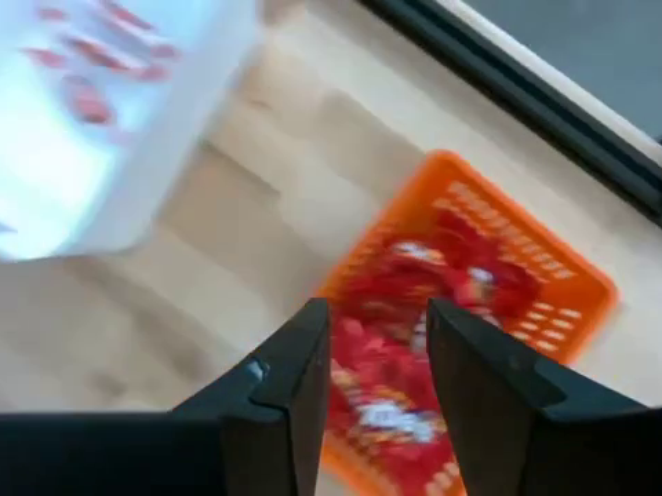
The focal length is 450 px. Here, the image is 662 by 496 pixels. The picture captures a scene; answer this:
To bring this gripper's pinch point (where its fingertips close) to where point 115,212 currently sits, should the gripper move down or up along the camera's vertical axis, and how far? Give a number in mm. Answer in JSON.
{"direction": "up", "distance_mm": 35}

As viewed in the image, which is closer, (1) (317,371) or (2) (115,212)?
(1) (317,371)

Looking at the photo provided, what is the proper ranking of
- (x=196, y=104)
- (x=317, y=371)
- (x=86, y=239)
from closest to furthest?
(x=317, y=371), (x=86, y=239), (x=196, y=104)

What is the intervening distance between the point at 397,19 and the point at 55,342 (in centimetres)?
28.6

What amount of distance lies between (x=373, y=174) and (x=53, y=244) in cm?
17.1

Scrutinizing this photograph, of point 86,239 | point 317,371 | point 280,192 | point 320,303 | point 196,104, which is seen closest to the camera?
point 317,371

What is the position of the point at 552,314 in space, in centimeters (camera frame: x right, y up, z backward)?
(11.5, -3.5, -22.9)

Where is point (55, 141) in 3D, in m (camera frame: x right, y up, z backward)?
(-0.166, 0.064, -0.274)

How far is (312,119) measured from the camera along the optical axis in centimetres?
27.9

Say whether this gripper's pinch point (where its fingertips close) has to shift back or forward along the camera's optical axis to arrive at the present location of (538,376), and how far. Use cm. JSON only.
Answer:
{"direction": "back", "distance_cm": 4.1}

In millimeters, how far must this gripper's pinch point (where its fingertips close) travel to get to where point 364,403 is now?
118

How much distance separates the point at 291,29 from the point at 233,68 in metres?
0.046

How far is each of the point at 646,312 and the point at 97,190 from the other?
1.005ft

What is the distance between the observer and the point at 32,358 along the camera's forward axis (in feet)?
0.881

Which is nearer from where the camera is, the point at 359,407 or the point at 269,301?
the point at 359,407

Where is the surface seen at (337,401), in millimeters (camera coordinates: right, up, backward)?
(3, -74, -217)

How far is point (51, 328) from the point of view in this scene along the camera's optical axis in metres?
0.270

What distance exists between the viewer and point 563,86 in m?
0.265

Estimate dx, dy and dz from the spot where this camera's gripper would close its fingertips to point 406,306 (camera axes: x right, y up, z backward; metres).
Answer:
(0.022, -0.010, -0.109)

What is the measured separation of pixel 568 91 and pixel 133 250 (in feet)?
0.918

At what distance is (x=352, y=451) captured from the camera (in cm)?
21.4

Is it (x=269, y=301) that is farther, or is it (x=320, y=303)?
(x=269, y=301)

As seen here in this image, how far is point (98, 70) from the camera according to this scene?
27.1 cm

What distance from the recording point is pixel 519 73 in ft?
0.856

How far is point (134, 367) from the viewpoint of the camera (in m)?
0.267

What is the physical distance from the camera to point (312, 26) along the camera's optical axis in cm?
28.5

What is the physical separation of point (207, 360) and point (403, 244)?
0.446 feet
